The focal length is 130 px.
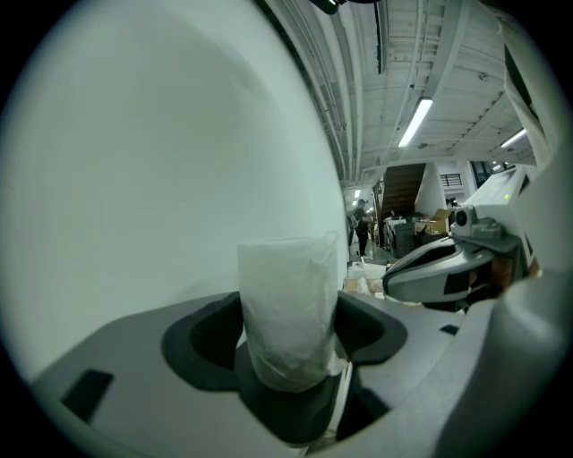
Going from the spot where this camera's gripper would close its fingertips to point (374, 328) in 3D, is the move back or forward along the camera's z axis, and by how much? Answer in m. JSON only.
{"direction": "back", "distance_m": 0.062}

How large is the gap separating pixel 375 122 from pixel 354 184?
92.76 inches

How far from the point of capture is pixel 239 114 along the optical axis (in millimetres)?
130

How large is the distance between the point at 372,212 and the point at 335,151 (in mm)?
3313

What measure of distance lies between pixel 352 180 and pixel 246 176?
4.012 meters

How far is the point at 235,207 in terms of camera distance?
123 millimetres

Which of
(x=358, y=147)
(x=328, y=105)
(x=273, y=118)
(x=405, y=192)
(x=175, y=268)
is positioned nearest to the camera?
(x=175, y=268)

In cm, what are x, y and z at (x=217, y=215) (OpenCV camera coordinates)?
(-5.7, -1.0, 10.3)

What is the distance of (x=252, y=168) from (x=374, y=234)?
5.844m

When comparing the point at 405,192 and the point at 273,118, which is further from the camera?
the point at 405,192

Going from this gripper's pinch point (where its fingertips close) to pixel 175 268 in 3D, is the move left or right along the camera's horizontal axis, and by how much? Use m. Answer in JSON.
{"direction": "left", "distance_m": 0.078}

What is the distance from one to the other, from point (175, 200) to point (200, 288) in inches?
2.45

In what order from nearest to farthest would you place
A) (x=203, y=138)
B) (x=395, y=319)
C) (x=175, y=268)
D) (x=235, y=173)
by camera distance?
(x=395, y=319), (x=175, y=268), (x=203, y=138), (x=235, y=173)

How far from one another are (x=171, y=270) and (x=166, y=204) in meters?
0.041

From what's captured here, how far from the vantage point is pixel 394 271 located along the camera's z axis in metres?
0.114

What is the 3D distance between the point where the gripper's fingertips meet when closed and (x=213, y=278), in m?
0.068

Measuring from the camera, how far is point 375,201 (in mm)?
4251

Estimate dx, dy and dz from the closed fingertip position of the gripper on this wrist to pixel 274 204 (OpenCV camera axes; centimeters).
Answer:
(-2.7, -8.7, 8.2)

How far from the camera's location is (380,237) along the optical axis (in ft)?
14.047

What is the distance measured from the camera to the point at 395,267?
0.116 metres

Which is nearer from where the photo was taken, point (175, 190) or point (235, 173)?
point (175, 190)

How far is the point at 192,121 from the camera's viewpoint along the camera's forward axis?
0.259 feet

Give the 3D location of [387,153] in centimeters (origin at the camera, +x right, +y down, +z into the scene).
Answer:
(204.3, -152.3, 219.7)

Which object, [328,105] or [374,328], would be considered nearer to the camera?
[374,328]

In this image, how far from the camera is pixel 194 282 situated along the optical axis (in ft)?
0.257

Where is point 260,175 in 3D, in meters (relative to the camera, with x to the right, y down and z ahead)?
(-0.034, -0.066, 0.165)

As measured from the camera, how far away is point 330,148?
187.0 centimetres
